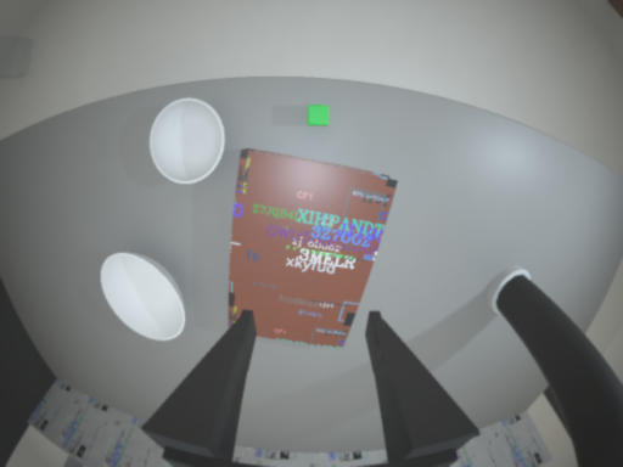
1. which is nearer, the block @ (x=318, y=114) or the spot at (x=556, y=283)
The block @ (x=318, y=114) is closest.
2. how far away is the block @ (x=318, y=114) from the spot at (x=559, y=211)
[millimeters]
About 436mm.
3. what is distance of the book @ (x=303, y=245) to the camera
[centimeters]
Somewhere near 29.0cm.
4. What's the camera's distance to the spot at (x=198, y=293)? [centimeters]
Close to 35.5cm.
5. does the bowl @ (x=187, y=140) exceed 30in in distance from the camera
no
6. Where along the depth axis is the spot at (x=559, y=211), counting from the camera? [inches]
Close to 11.8in.
